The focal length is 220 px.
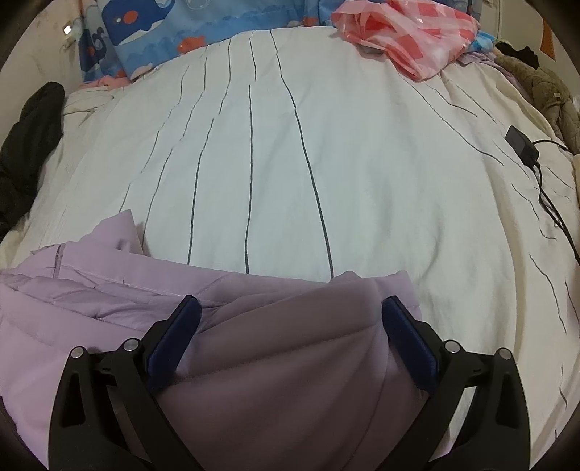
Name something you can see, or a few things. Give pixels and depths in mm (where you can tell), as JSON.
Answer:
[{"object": "jacket", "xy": [254, 362], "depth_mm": 95}, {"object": "pink checked bag", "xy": [406, 40]}, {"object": "black charger", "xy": [522, 145]}]

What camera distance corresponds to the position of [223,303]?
12.5 centimetres

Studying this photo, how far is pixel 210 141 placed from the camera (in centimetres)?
23.9

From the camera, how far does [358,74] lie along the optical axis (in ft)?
0.912

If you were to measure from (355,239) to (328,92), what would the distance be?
0.727 ft

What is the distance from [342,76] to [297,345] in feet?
1.162

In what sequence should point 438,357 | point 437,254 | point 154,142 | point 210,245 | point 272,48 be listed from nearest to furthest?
1. point 438,357
2. point 437,254
3. point 210,245
4. point 154,142
5. point 272,48

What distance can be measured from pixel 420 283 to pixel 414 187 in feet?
0.268

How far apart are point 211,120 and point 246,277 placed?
0.799ft

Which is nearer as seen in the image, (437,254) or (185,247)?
(437,254)

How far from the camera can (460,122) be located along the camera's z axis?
0.216 m

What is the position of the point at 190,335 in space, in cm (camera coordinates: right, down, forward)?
(-4.9, 5.0, 9.6)

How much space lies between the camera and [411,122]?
208mm

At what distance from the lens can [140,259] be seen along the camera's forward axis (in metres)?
0.136

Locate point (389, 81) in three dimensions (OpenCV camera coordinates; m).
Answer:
(0.157, -0.240, 0.264)

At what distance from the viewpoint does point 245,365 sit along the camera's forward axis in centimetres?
9.3

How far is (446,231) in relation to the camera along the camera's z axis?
136 millimetres

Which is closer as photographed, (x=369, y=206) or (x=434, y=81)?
(x=369, y=206)
